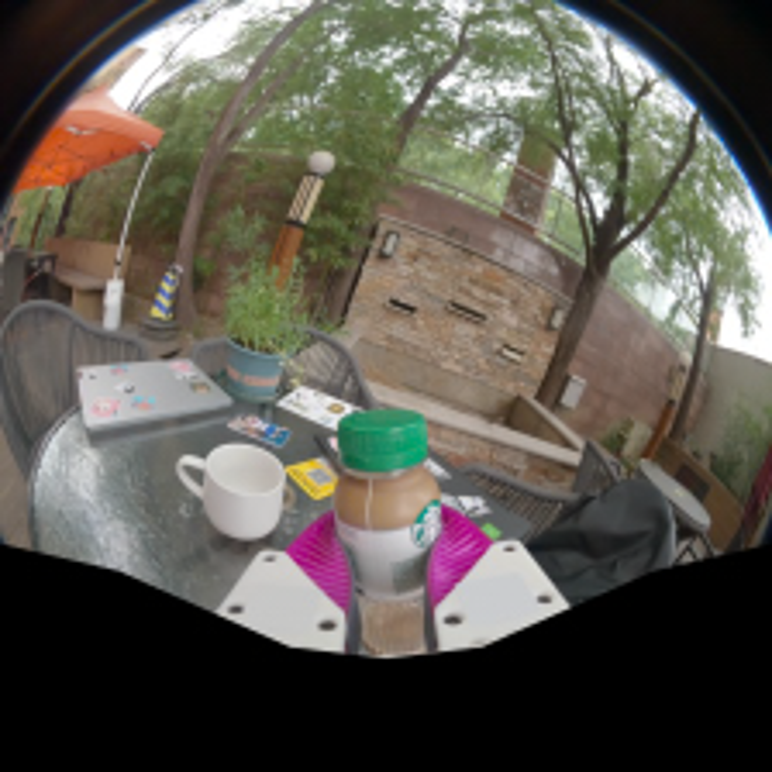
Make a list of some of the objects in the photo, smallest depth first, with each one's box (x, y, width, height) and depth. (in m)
- white mug: [176, 445, 110, 96], 0.247 m
- yellow card: [286, 458, 52, 42], 0.450 m
- blue sticker: [262, 424, 28, 24], 0.512 m
- potted green plant: [224, 258, 83, 145], 0.550 m
- white paper: [279, 386, 79, 41], 0.688 m
- gray wicker chair: [462, 465, 120, 80], 0.698 m
- gray wicker chair: [572, 441, 52, 52], 1.023 m
- gray wicker chair: [190, 327, 189, 83], 1.230 m
- lamp post: [269, 152, 65, 134], 2.243 m

